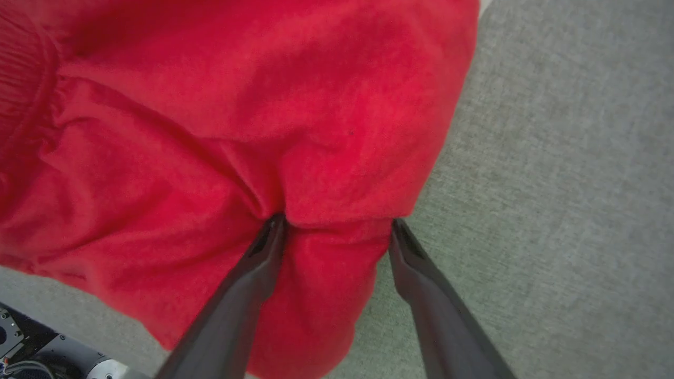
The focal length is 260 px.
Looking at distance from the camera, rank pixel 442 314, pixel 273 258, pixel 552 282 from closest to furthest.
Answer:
pixel 442 314 < pixel 273 258 < pixel 552 282

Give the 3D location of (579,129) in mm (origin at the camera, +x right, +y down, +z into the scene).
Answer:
(99, -24, 102)

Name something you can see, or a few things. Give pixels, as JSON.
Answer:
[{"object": "red garment", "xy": [210, 131]}]

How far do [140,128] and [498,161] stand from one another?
5.38 inches

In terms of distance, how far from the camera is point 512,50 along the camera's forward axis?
3.93 inches

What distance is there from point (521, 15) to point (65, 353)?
0.56 metres

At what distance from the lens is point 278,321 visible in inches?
3.95

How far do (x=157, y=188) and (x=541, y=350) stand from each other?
0.17 m

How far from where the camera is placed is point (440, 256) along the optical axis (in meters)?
0.11

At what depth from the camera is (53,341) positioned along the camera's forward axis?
0.32m

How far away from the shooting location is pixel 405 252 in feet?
0.28

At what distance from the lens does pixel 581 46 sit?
0.333 feet

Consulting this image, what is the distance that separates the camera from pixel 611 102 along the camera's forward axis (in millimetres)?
102

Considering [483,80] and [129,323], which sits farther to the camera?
[129,323]

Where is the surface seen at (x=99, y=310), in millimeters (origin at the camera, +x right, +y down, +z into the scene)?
(-114, 59, 121)

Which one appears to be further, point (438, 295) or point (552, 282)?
point (552, 282)

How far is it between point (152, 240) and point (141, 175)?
0.03m

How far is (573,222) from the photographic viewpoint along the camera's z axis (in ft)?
0.34
